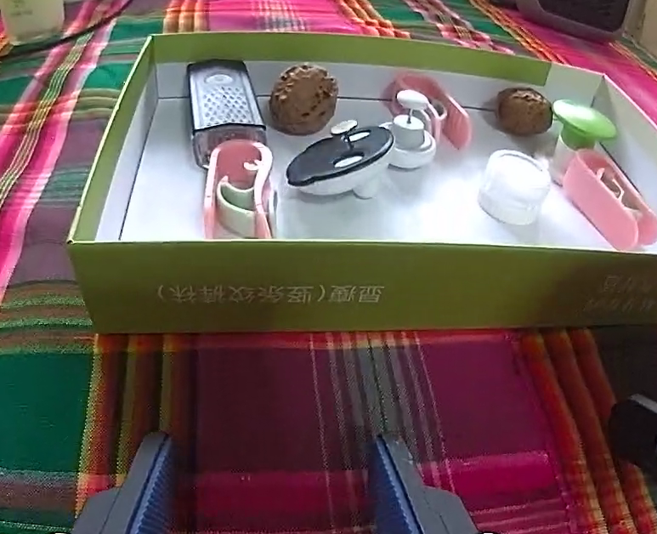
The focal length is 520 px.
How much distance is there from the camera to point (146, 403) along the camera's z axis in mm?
129

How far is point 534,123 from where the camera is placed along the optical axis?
0.23m

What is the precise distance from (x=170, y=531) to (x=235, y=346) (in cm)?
5.5

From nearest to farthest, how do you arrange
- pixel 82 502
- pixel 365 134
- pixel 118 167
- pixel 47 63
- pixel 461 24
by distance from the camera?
pixel 82 502, pixel 118 167, pixel 365 134, pixel 47 63, pixel 461 24

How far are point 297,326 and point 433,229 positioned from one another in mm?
71

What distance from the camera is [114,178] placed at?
0.522 feet

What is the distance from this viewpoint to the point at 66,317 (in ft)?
0.47

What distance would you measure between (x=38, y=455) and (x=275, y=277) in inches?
3.07

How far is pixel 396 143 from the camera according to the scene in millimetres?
203

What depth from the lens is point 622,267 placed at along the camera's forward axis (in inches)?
5.61

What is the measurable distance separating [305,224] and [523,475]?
0.11 m

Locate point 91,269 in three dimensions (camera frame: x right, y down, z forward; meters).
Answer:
(-0.059, 0.000, 0.122)

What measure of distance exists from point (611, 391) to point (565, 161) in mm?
113

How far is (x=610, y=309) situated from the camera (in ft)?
0.52

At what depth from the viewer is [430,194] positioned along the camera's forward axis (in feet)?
0.66

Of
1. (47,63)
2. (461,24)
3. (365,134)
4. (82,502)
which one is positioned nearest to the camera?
(82,502)

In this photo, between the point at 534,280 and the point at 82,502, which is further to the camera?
the point at 534,280

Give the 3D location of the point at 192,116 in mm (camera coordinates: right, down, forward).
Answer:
(-50, -58, 189)

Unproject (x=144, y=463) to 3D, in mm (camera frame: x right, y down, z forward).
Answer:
(-37, 40, 98)

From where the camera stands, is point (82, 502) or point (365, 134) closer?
point (82, 502)

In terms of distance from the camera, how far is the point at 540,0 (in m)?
0.40

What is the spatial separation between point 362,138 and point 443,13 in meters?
0.29
